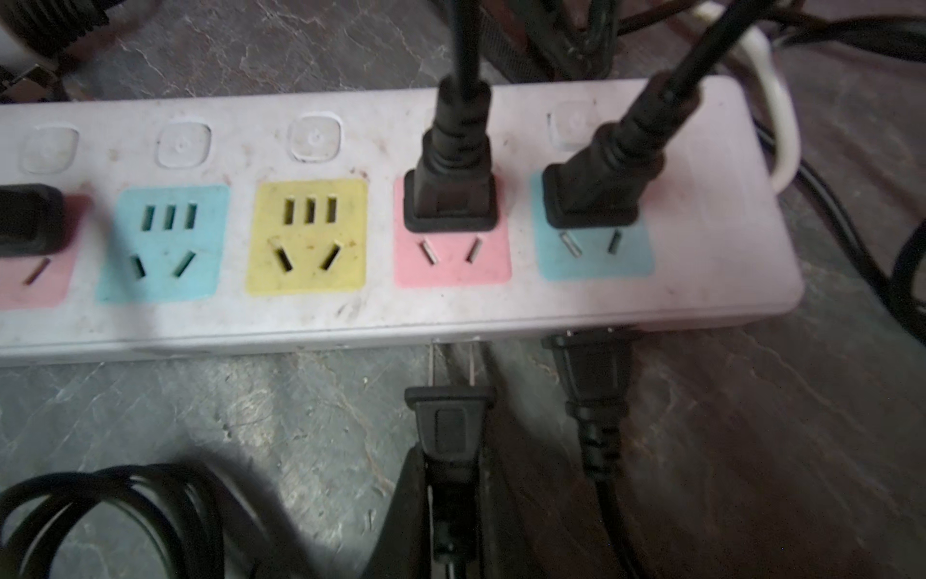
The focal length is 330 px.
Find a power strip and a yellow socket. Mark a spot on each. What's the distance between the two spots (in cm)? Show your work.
Power strip: pixel (350, 311), depth ~ 9.1 cm
Yellow socket: pixel (307, 234), depth ~ 9.6 cm
Difference in the image plane ~ 2.5 cm
Depth difference = 9.6 - 9.1 = 0.5 cm
Distance = sqrt(difference in the image plane**2 + depth difference**2) = sqrt(2.5**2 + 0.5**2) = 2.5 cm
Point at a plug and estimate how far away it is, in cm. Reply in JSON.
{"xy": [446, 421], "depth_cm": 8.5}
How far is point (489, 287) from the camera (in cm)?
9.3
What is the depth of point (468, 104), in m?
0.07
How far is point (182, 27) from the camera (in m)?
0.16
